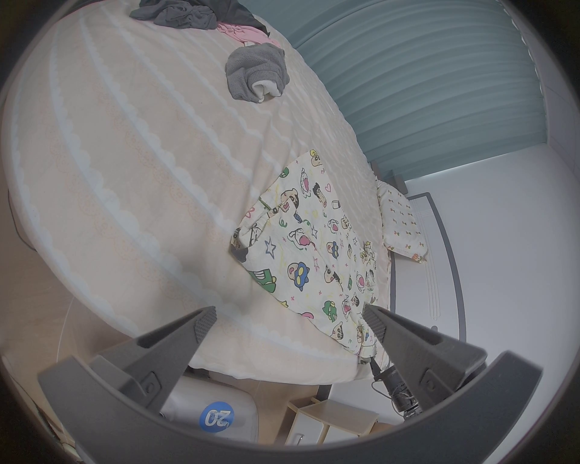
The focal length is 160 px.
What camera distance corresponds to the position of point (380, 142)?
1.279m

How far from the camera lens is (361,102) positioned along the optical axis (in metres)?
1.049

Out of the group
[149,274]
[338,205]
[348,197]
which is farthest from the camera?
[348,197]

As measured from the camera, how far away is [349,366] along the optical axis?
0.347 metres

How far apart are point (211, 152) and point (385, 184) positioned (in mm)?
1367

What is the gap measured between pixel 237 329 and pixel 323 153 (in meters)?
0.501

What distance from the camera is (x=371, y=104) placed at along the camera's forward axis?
3.382 ft

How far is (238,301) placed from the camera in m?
0.172

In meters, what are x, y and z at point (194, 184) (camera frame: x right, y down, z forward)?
(-0.111, -0.056, 0.161)

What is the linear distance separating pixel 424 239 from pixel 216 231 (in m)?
1.273

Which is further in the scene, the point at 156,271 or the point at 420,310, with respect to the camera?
the point at 420,310

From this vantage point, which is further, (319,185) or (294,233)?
(319,185)

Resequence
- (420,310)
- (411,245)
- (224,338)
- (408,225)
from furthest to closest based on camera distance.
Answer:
(408,225), (411,245), (420,310), (224,338)

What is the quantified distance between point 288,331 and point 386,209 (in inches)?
42.75

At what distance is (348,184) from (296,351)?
56.8 cm

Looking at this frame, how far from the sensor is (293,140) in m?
0.328

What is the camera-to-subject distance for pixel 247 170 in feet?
0.723

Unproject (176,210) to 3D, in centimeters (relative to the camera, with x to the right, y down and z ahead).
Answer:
(-11.9, -2.2, 14.2)

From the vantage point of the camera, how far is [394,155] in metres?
1.332

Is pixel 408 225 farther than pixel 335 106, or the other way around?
pixel 408 225

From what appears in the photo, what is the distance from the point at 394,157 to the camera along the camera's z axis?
134.8 centimetres

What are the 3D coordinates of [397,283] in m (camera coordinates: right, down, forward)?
(0.730, 0.349, 0.915)

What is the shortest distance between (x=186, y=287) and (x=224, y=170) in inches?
6.00
